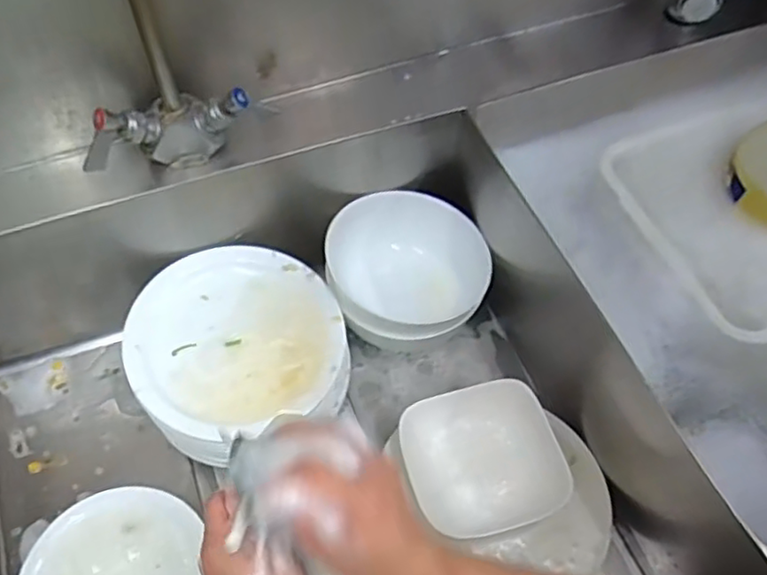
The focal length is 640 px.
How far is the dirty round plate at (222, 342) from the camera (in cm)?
69.1
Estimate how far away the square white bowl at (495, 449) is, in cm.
63.9
